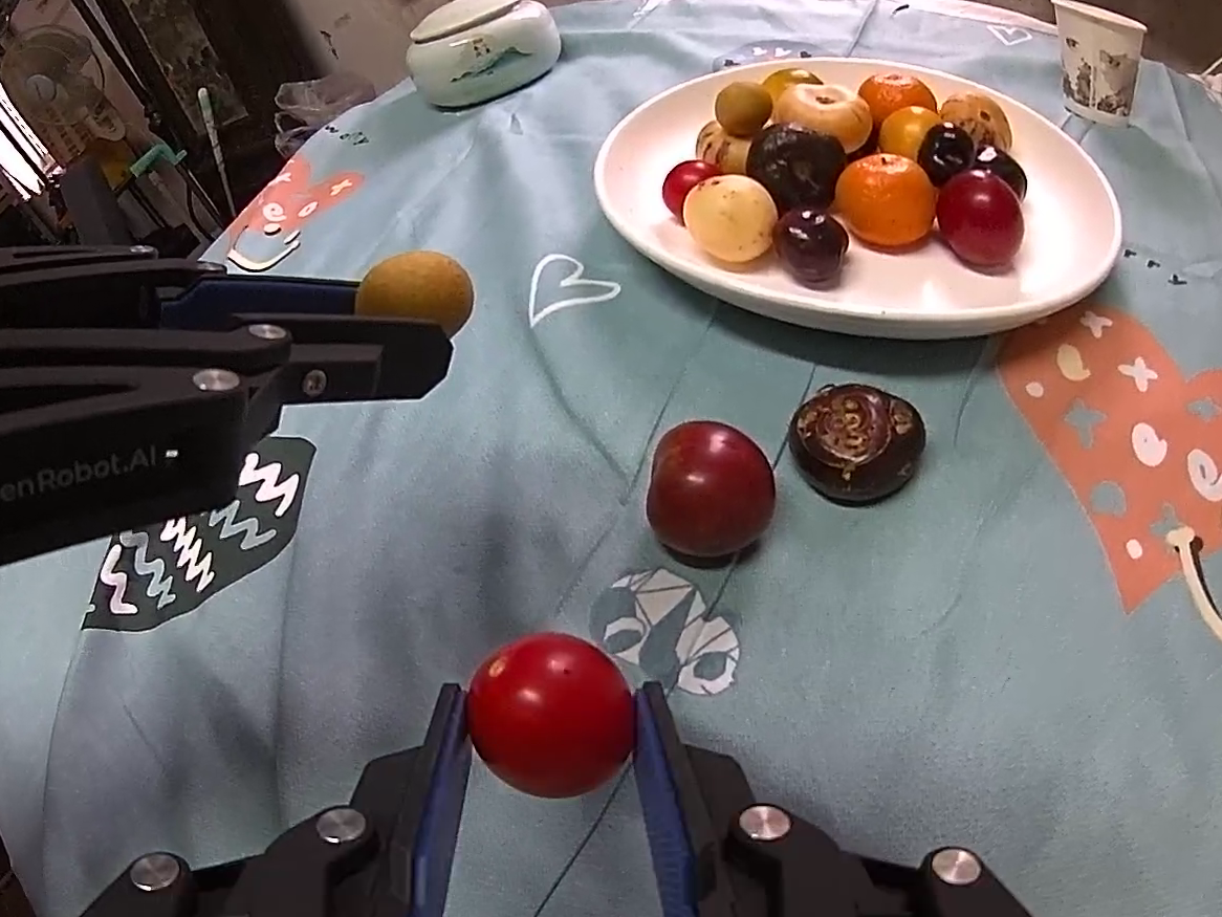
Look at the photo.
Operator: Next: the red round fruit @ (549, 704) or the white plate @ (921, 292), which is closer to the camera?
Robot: red round fruit
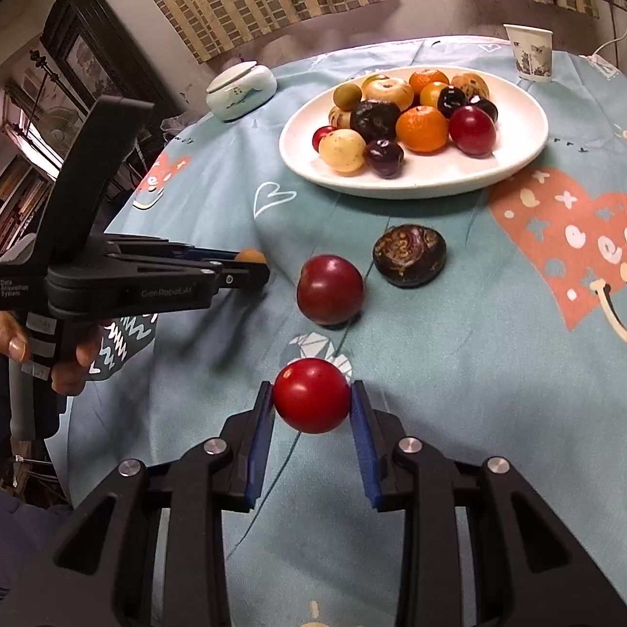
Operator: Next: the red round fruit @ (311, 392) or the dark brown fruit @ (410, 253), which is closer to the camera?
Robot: red round fruit
